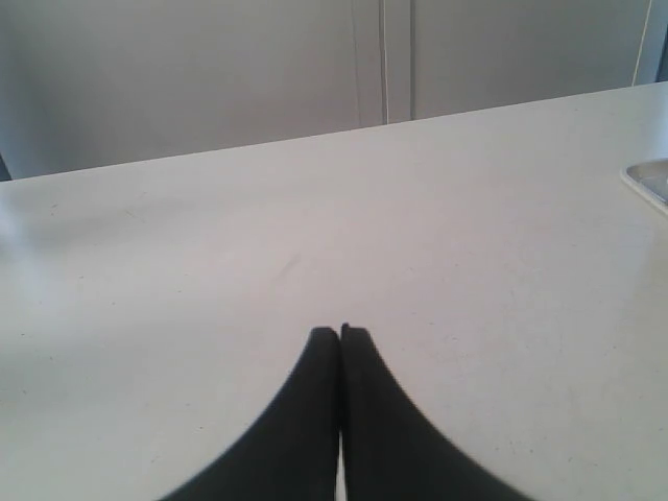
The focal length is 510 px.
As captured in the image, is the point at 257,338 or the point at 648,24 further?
the point at 648,24

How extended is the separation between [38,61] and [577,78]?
111.7cm

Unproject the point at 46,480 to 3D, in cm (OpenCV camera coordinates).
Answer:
(-15.6, 13.8, 28.2)

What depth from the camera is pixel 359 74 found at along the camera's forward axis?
42.22 inches

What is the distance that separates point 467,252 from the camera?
0.446 meters

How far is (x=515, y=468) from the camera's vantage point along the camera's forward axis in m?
0.265

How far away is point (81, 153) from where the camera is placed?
1.053 meters

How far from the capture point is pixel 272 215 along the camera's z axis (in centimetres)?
53.8

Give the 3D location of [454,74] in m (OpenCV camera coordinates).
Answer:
(0.264, -0.330, 1.113)

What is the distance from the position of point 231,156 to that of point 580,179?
434 millimetres

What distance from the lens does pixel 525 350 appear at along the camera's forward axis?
33.7cm

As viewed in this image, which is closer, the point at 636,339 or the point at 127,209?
the point at 636,339

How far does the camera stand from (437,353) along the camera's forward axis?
1.121 feet

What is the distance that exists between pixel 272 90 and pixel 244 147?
0.364 metres

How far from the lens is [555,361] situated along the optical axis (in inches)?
12.84

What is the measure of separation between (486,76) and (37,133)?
3.064ft

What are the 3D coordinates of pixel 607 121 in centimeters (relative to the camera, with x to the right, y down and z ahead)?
(35.8, -13.7, 67.3)

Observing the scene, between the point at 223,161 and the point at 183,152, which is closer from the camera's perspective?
the point at 223,161

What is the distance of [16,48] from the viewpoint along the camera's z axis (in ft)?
3.056

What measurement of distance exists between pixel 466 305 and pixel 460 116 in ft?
1.447

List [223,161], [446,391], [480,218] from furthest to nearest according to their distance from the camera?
[223,161] → [480,218] → [446,391]

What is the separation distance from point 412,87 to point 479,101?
16.5 cm

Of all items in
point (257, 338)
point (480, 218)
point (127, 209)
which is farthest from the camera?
point (127, 209)
